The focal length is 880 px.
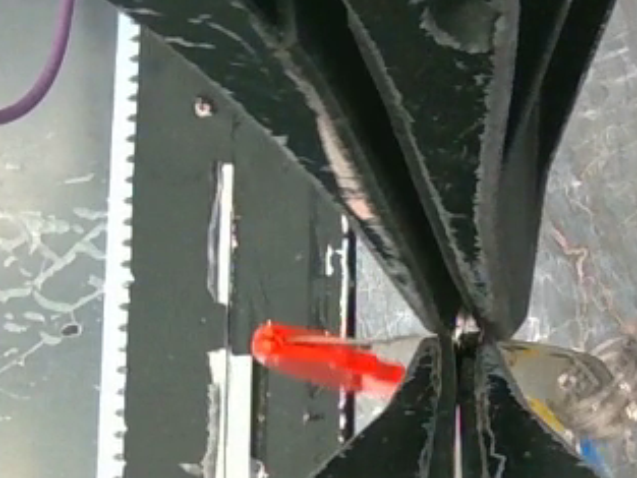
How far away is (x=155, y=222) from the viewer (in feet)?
1.543

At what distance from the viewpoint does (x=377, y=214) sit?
0.413ft

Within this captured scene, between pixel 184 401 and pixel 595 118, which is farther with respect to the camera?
pixel 184 401

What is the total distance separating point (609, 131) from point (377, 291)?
0.454 ft

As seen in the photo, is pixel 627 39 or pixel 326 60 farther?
pixel 627 39

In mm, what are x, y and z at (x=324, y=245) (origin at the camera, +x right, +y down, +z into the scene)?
(5, 3, 445)

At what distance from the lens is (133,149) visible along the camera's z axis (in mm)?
480

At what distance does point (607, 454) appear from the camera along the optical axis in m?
0.393

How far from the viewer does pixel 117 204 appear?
0.478m

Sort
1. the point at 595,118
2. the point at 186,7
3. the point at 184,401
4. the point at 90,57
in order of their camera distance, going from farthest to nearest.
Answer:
the point at 90,57 > the point at 184,401 > the point at 595,118 > the point at 186,7

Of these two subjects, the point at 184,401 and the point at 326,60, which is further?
the point at 184,401

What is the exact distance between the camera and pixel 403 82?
3.94 inches

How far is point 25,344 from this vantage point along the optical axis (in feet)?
1.583

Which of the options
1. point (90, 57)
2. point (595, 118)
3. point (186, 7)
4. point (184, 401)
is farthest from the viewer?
point (90, 57)

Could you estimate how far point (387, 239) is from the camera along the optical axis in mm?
131

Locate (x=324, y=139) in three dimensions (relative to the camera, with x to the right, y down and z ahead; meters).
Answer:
(0.001, -0.013, 0.114)

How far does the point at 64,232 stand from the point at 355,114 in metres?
0.398

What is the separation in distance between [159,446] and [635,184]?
26.8cm

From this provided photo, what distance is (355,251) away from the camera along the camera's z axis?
0.442 meters

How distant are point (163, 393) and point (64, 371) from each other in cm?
5.5

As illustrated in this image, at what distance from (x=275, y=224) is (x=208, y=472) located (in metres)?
0.127

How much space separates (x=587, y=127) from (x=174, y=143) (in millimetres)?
211

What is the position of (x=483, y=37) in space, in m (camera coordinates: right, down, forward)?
(0.017, -0.021, 0.089)
